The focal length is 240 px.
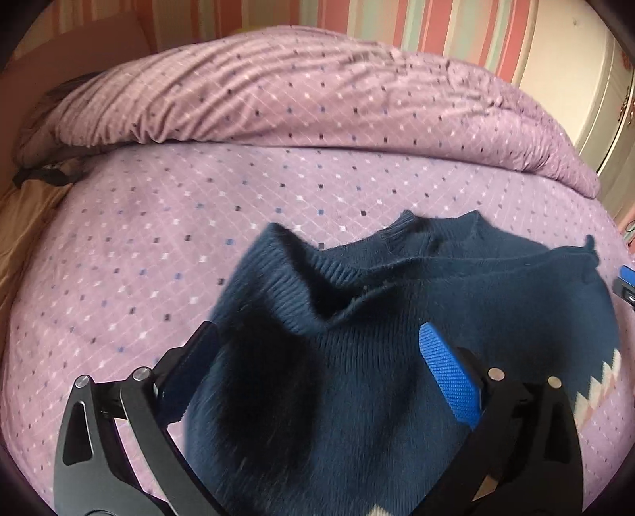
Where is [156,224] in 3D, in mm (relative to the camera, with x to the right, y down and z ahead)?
(-218, -41, 282)

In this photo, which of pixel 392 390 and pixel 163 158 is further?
pixel 163 158

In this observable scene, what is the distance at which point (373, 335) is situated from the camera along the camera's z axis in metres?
0.175

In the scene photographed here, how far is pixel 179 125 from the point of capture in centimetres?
33.4

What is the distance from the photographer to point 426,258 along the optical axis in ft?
0.732

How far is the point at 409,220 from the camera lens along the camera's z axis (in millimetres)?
262

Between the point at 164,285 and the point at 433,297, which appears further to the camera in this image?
the point at 164,285

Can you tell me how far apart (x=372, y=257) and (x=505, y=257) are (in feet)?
0.622

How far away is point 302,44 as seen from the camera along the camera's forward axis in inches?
13.59

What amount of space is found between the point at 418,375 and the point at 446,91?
51.3cm

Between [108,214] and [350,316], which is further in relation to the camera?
[108,214]

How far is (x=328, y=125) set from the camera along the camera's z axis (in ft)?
1.170

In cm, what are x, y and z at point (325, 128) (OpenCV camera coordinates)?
(1.3, -20.3, 36.1)

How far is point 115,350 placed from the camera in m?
0.185

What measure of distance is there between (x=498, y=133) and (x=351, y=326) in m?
0.501

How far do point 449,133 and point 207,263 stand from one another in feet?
1.442

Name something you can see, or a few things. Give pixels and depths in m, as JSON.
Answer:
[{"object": "blue sweater", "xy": [397, 357], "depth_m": 0.167}, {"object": "bed", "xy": [158, 238], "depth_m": 0.270}]

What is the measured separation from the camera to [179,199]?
306mm
